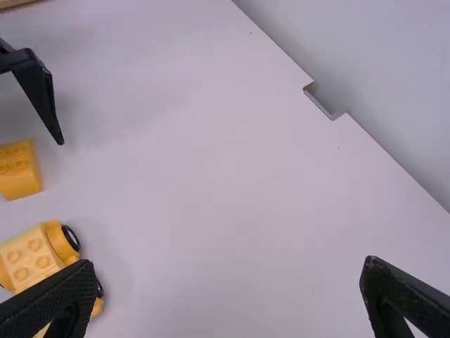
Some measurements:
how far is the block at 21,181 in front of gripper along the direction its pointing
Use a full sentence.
Depth-wise, along the approach, the block at 21,181 lies in front of the fingers by 16.3 cm.
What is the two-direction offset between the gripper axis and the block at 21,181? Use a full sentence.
The in-plane displacement from the gripper axis to the block at 21,181 amounts to 20.0 cm to the left and 5.1 cm down.
